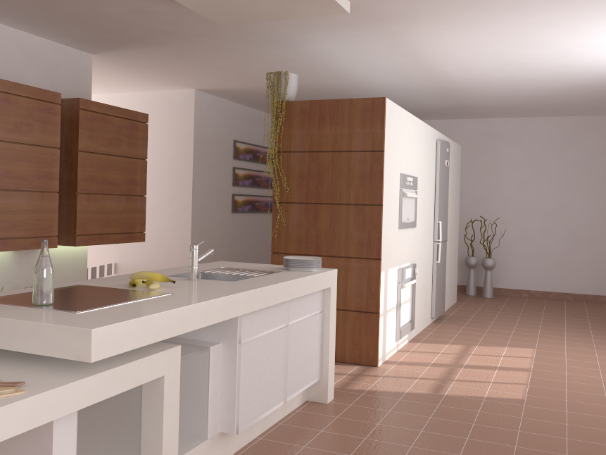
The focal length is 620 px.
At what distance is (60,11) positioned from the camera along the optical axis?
4.36 metres

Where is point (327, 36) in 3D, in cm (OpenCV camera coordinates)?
(19, -148, 480)

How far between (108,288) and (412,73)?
424 centimetres

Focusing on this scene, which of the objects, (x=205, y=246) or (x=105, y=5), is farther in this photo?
(x=205, y=246)

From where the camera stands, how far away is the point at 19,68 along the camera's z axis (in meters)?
4.90

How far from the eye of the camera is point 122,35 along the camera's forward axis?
16.3 feet

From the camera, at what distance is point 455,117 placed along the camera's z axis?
29.1 ft

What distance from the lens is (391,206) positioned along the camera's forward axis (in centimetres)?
486

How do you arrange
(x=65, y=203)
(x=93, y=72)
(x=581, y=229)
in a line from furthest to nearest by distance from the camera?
1. (x=581, y=229)
2. (x=93, y=72)
3. (x=65, y=203)

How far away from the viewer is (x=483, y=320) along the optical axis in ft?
22.2

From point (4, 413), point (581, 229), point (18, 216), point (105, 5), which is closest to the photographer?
point (4, 413)

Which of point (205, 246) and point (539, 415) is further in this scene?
point (205, 246)

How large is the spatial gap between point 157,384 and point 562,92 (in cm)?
598

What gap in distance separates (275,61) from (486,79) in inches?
85.4

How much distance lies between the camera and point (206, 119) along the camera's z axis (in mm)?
7472

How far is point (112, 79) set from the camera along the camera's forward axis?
6761mm

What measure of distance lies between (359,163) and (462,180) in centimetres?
472

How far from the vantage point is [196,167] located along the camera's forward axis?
24.0 feet

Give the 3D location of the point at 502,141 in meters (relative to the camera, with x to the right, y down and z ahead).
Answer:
(2.82, -1.22, 8.77)

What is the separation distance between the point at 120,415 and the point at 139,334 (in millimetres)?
351

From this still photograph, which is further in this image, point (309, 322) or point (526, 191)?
point (526, 191)

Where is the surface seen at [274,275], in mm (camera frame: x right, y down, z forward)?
(-157, 258, 3409)

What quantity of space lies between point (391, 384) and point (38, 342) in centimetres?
275
